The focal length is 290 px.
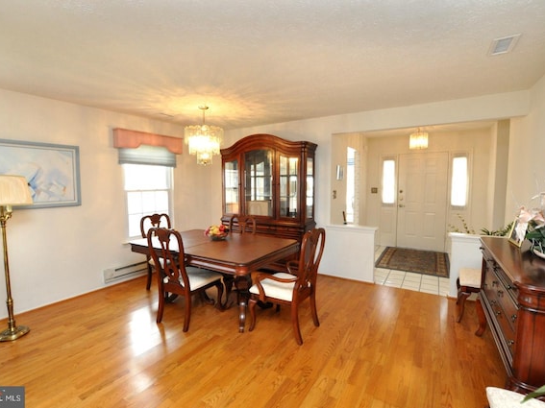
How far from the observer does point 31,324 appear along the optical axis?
276 centimetres

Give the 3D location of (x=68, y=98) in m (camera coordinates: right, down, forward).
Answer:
(-2.20, -1.14, 3.07)

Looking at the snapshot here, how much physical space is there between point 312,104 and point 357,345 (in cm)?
256

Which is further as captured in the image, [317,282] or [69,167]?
[317,282]

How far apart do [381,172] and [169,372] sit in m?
5.42

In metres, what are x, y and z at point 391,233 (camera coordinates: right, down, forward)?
(2.51, 0.63, 6.16)

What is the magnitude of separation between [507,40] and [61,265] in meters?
4.54

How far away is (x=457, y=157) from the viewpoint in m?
5.44

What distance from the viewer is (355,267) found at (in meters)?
4.05

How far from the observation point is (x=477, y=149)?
17.2 feet

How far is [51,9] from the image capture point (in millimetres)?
1523

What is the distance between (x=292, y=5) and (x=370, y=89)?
163 cm

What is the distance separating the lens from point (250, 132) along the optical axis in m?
4.75

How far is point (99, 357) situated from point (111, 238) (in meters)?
1.83

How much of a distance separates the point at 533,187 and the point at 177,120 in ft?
13.7

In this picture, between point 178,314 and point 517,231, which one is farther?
point 178,314

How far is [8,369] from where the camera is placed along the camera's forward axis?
82.8 inches

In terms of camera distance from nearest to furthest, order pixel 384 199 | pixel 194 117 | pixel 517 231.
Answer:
pixel 517 231, pixel 194 117, pixel 384 199

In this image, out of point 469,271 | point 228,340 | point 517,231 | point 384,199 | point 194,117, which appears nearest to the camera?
point 517,231

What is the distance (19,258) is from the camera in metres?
2.94

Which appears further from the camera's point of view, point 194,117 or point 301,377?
point 194,117

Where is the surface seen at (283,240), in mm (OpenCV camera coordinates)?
(115, 409, 3236)

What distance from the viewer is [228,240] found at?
3253mm
